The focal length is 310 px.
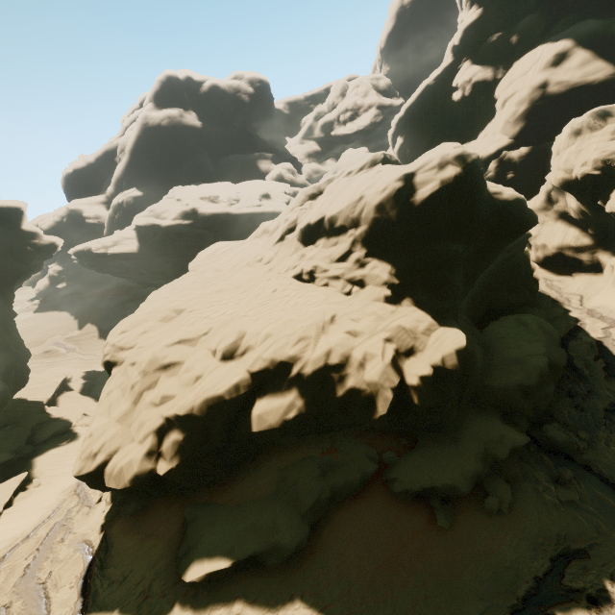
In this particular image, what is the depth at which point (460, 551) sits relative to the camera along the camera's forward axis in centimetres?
950

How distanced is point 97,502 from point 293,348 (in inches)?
589

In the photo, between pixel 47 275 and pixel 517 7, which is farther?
pixel 47 275

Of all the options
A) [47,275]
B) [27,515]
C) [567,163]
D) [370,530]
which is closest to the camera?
[370,530]

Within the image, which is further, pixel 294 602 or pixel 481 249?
pixel 481 249

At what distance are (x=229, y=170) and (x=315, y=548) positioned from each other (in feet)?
257

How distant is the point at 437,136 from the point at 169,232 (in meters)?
38.8

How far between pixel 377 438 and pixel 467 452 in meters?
3.19

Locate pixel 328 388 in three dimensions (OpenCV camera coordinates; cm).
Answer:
(71, 277, 1051)

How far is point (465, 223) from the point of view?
12.4 meters

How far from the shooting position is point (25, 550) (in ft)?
46.9

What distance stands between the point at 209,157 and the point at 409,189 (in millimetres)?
78637

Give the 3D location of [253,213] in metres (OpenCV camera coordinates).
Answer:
(-8.34, -14.40, 47.25)

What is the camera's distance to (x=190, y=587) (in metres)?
10.0

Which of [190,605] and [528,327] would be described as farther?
[528,327]

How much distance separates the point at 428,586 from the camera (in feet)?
29.4

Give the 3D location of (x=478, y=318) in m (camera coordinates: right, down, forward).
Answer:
(10.34, 0.67, 18.64)

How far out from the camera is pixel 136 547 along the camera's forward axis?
11.7 m

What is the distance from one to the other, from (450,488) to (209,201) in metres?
50.4

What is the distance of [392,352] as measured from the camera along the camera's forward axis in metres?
10.8

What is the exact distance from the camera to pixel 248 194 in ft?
168

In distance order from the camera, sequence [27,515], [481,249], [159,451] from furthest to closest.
1. [27,515]
2. [481,249]
3. [159,451]

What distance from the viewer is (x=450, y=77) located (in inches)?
1495
